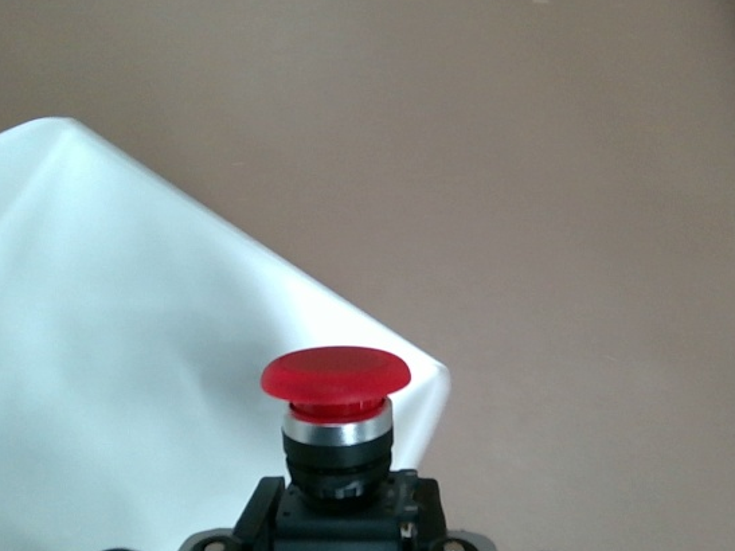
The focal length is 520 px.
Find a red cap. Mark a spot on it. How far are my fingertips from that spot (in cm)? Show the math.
Where the fingertips would meet: pixel (350, 509), depth ≈ 16.4 cm
Red cap: pixel (335, 385), depth ≈ 13.0 cm
Ahead = object depth - fingertip depth = 13.0 - 16.4 = -3.4 cm
Right of the fingertips ≈ -0.2 cm
Down from the fingertips ≈ -4.4 cm
Distance = √(ahead² + right² + down²) = √((-3.4)² + (-0.2)² + (-4.4)²) = 5.6 cm
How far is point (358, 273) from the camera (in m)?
0.443
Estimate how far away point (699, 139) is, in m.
0.473
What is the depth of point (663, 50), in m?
0.473
